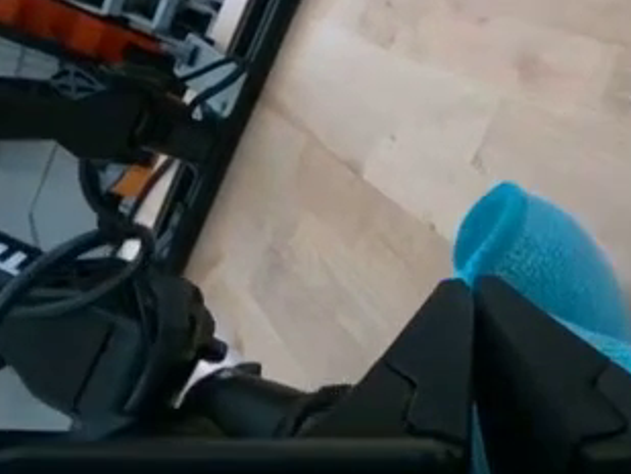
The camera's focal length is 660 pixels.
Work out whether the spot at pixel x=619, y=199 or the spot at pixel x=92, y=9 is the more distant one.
spot at pixel x=92, y=9

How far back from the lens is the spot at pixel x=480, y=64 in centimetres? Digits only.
40.5

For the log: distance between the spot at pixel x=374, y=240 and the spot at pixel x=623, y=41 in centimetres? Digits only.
20.8

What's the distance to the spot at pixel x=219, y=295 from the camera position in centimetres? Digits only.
62.6

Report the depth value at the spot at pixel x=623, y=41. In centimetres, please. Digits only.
32.0

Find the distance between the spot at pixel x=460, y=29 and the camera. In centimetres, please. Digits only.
42.8

